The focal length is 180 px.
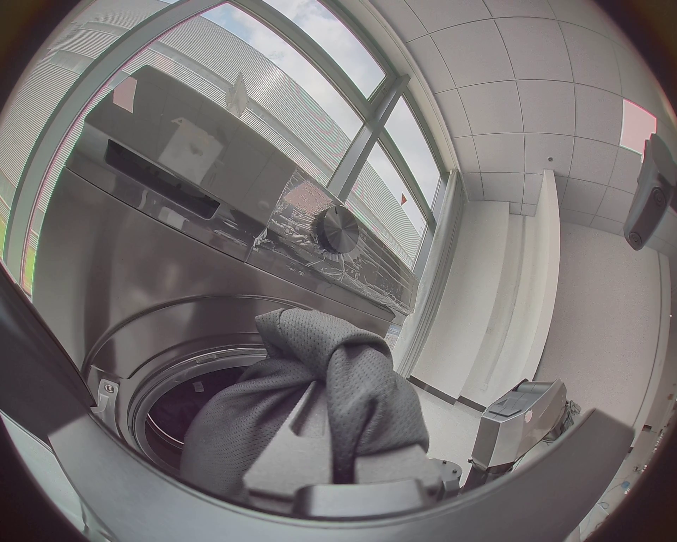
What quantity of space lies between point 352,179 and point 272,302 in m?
1.046

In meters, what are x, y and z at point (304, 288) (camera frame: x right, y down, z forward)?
(-0.040, 0.021, 0.214)

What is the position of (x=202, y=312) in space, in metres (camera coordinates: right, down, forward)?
(-0.132, 0.041, 0.151)

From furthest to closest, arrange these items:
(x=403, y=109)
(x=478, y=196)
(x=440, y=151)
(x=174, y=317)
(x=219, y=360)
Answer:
1. (x=478, y=196)
2. (x=440, y=151)
3. (x=403, y=109)
4. (x=219, y=360)
5. (x=174, y=317)

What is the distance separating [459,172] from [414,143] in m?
0.969

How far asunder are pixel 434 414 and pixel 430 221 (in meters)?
2.128

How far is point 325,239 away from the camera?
0.204 metres

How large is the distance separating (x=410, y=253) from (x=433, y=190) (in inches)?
35.62

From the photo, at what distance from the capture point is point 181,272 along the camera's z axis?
130 mm

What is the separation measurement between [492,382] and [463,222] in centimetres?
224.9

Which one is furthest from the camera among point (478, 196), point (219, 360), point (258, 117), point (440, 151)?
point (478, 196)

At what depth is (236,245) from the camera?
0.510 ft

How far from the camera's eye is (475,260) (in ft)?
6.972

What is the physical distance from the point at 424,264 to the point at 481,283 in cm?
91.3

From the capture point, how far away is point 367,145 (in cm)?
107.4

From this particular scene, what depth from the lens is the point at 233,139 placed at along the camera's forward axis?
13.2cm

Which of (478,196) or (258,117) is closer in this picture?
(258,117)

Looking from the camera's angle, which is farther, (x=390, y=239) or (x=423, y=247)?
(x=423, y=247)

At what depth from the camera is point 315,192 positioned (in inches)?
7.99

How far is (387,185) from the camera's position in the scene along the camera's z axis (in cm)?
147.7

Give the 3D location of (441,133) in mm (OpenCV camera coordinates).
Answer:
(1167, -1552, 1597)

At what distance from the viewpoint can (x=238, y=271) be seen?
0.164 meters
